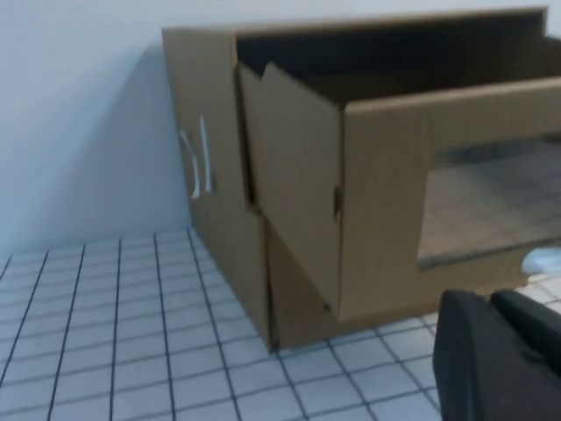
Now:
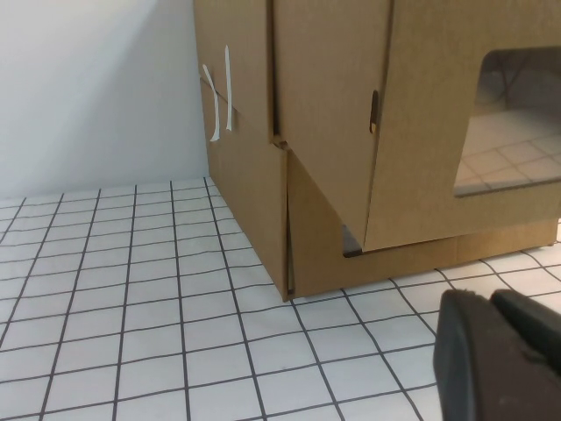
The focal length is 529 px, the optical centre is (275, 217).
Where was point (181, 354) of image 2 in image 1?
[170, 414]
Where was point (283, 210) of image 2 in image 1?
[264, 270]
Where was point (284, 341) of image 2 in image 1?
[270, 396]
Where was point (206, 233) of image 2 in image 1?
[191, 286]
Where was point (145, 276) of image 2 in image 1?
[133, 334]
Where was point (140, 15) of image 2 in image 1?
[121, 78]
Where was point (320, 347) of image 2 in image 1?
[307, 400]
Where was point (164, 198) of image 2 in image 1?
[148, 252]
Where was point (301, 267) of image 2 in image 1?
[283, 321]
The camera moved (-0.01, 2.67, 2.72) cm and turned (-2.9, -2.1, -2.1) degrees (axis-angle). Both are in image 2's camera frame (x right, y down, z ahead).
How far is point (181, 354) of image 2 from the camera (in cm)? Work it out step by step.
Match in image 1: (170, 414)
Lens distortion: small
Corrected for the turn = (170, 414) rotated by (2.9, 2.1, 2.1) degrees = (185, 379)
Shift in y = 379 - 354 = 25 px
Pixels from centre = 379 - 217 = 162 px
Depth = (focal length × move down - pixels from centre × move ahead) / shift = (529 × 2.67 - 162 × 2.72) / 25 = (1412.43 - 440.64) / 25 = 971.79 / 25 = 38.9 cm
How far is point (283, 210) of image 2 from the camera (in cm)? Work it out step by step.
Match in image 1: (264, 270)
Lens distortion: small
Corrected for the turn = (264, 270) rotated by (2.9, 2.1, 2.1) degrees = (282, 243)
Shift in y = 243 - 210 = 33 px
Pixels from centre = 243 - 217 = 26 px
Depth = (focal length × move down - pixels from centre × move ahead) / shift = (529 × 2.67 - 26 × 2.72) / 33 = (1412.43 - 70.72) / 33 = 1341.71 / 33 = 40.7 cm
